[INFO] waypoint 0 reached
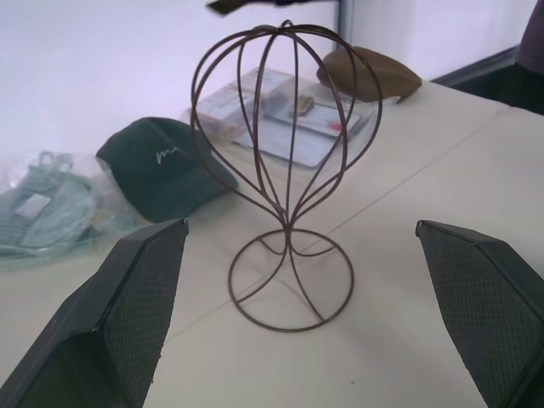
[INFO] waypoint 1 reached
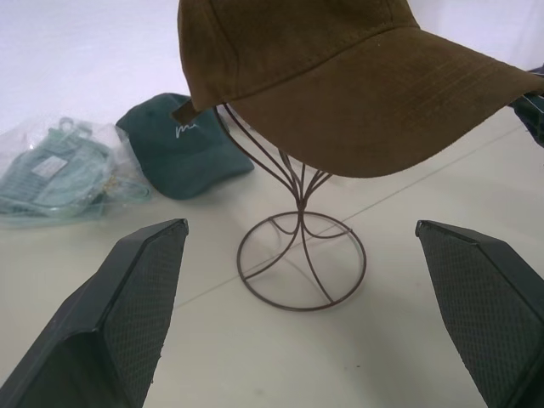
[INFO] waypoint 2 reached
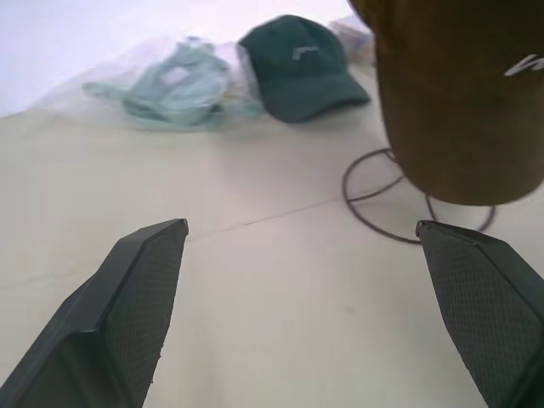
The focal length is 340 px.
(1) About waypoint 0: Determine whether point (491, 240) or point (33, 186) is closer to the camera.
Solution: Point (491, 240).
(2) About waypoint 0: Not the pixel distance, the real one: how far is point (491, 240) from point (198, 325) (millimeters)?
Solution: ~357 mm.
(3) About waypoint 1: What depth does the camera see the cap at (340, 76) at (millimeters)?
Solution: ~207 mm.
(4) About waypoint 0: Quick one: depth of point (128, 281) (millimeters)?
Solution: ~63 mm.
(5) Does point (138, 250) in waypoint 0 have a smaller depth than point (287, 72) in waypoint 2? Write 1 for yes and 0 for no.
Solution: 1
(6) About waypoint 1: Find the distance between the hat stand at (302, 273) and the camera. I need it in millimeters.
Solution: ~393 mm.
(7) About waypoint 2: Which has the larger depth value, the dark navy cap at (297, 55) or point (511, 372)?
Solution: The dark navy cap at (297, 55).
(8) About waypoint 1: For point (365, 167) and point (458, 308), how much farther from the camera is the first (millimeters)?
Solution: ~100 mm.
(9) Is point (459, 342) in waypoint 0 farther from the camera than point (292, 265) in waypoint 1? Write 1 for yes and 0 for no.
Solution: 0
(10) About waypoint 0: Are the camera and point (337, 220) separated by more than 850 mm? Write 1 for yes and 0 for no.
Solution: 0
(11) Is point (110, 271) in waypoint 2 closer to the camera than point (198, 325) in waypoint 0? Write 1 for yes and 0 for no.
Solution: 1
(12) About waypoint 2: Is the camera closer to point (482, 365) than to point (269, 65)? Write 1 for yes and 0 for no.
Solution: 1
